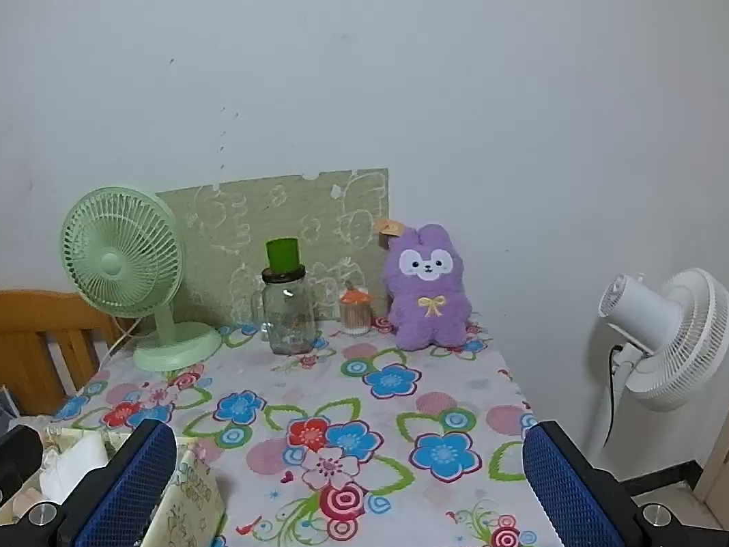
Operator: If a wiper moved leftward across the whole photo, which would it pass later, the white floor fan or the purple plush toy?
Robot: the purple plush toy
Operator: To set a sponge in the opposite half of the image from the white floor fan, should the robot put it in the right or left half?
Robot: left
